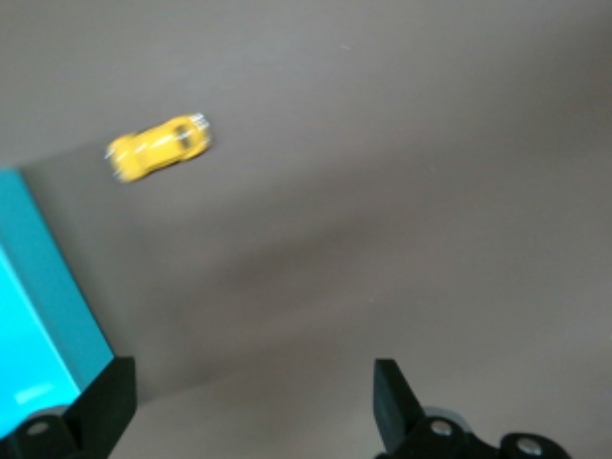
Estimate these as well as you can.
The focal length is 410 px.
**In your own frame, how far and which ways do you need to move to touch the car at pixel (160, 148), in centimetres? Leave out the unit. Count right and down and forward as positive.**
(-12.8, -10.9, +30.4)

